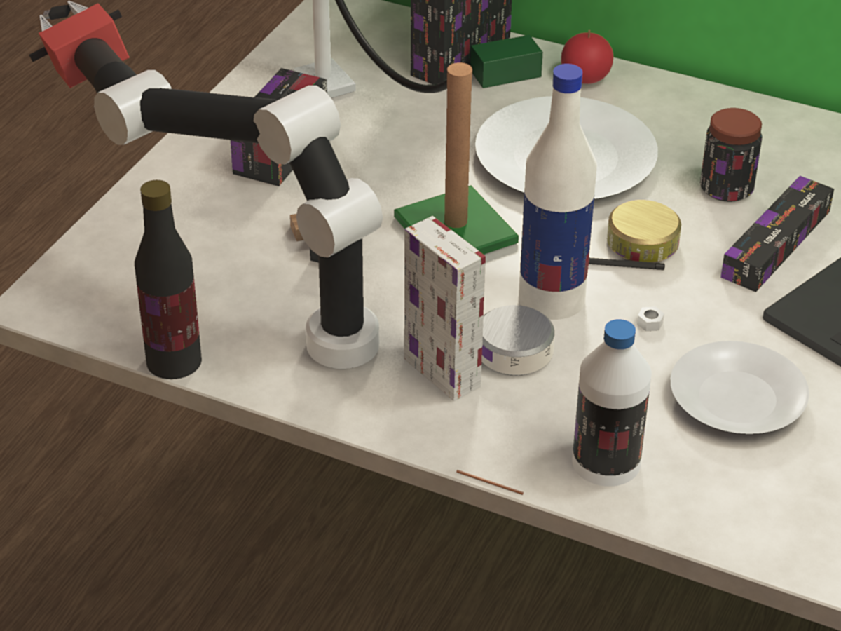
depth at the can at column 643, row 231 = 2.1 meters
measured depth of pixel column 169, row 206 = 1.8 meters
